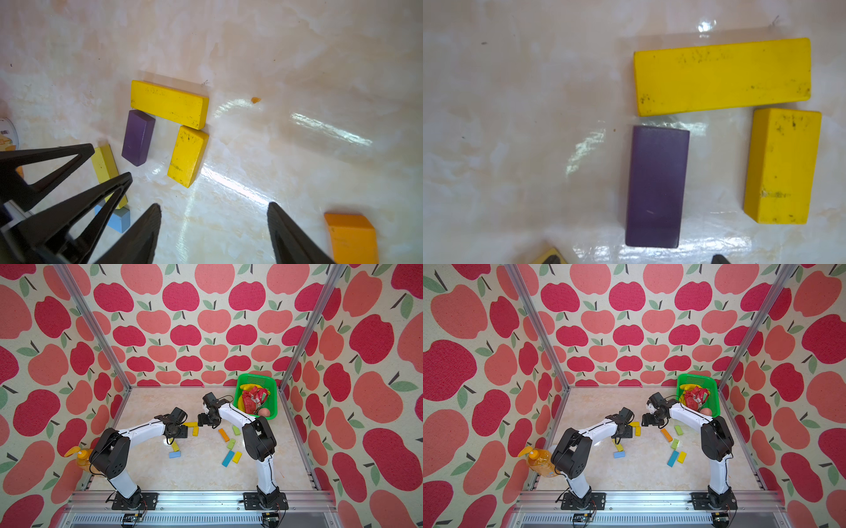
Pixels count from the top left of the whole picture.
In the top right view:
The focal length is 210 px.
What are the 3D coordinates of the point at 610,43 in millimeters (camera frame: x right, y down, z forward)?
(-13, -44, 116)

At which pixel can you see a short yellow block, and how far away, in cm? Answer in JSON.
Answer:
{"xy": [782, 164], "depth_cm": 11.0}

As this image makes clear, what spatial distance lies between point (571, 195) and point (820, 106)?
0.156 m

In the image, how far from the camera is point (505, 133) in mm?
115

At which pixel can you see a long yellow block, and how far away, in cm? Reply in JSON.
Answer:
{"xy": [723, 75], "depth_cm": 10.5}

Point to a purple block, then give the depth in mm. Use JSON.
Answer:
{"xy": [654, 186], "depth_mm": 107}

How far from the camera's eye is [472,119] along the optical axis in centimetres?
11.4

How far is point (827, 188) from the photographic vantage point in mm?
127

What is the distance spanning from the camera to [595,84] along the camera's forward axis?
4.59 inches

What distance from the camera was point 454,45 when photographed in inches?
4.42

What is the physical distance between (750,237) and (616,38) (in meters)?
0.137

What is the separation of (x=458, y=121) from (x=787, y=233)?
0.202m

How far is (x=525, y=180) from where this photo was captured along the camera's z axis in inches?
4.61

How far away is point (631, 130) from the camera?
0.119 m

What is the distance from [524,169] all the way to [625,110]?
2.51 inches

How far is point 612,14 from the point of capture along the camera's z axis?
116 mm

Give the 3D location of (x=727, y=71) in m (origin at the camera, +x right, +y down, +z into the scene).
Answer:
(0.046, -0.028, 0.105)
